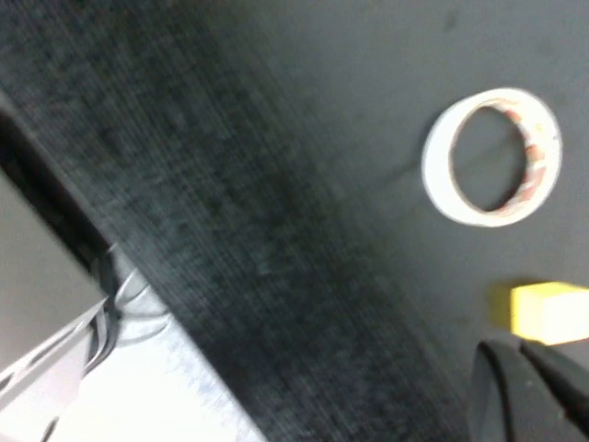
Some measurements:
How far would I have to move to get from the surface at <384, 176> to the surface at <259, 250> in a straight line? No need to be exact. Best guess: 11 cm.
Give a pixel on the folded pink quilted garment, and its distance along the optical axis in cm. I can't answer that: there isn't a folded pink quilted garment in the photo.
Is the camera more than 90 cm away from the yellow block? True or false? false
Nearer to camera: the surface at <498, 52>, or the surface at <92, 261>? The surface at <498, 52>, it seems.
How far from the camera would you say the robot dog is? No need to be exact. I don't see the robot dog anywhere in the frame.
